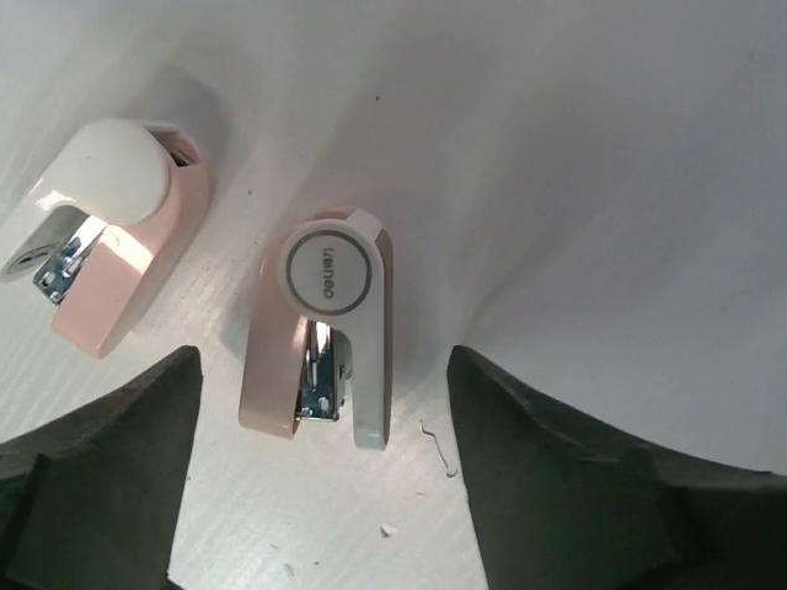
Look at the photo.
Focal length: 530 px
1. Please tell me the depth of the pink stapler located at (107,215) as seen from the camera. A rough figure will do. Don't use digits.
One hundred twenty-nine millimetres
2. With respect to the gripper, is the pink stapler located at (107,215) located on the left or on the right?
Left
